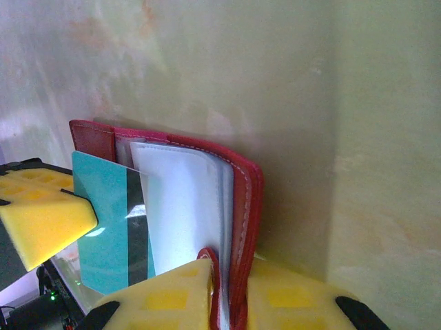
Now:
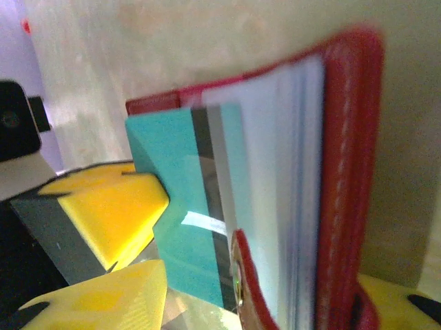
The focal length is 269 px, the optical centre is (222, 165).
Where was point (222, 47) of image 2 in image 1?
[117, 70]
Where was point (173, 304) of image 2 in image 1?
hidden
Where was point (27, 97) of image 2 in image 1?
out of view
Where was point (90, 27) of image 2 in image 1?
[26, 46]
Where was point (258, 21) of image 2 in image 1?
[134, 54]
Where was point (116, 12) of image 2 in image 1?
[46, 36]
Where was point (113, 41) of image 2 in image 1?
[45, 60]
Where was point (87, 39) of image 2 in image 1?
[25, 56]
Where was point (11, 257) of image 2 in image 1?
out of view
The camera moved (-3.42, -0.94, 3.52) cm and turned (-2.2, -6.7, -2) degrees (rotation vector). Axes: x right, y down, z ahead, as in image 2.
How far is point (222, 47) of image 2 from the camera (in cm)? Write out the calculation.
In image 1: (117, 70)
Lens distortion: small
With the camera's turn undone = (117, 70) rotated by (2.2, 6.7, 2) degrees = (154, 59)
Parallax in x = 154 − 222 = -68 px
Pixels from centre = 154 − 222 = -68 px
Depth = (focal length × move right − pixels from centre × move ahead) ÷ parallax = (269 × (-3.42) − (-68) × 3.52) ÷ (-68) = (-919.98 − (-239.36)) ÷ (-68) = -680.62 ÷ (-68) = 10.0 cm
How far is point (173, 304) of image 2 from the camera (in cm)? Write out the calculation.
In image 1: hidden, so can't triangulate
Estimated depth ≈ 21.7 cm
